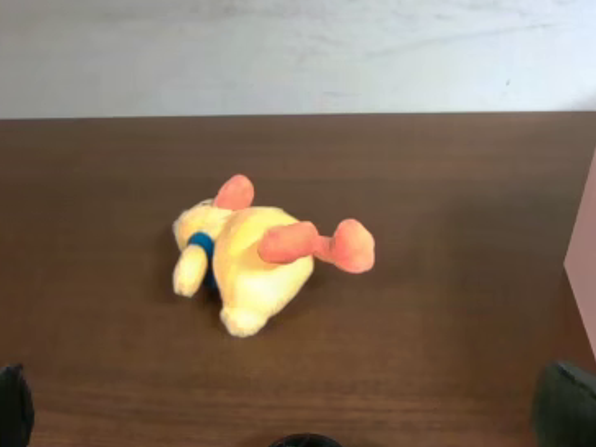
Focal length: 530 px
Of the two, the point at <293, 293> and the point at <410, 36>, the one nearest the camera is the point at <293, 293>.
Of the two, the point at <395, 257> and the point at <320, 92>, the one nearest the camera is the point at <395, 257>.
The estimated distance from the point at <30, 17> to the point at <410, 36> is 43 centimetres.
